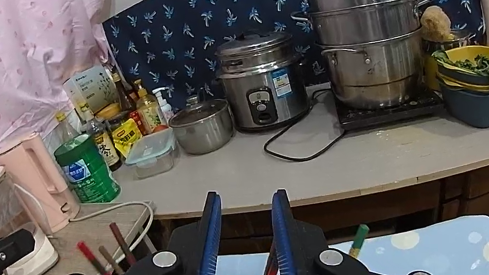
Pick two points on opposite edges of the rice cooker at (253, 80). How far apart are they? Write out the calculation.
Actual span ≈ 22.7 cm
Opposite edges: (223, 87), (301, 71)
Apparent span = √((301 - 223)² + (87 - 71)²) = 80 px
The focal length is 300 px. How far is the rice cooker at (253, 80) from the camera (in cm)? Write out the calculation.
Distance = focal length · actual span / apparent span = 300 · 22.7 / 80 = 85.1 cm
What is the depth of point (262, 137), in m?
0.856
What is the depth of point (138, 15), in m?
1.071
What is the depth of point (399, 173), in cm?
52.4
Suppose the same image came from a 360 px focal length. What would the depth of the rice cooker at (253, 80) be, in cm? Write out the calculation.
Distance = focal length · actual span / apparent span = 360 · 22.7 / 80 = 102.2 cm
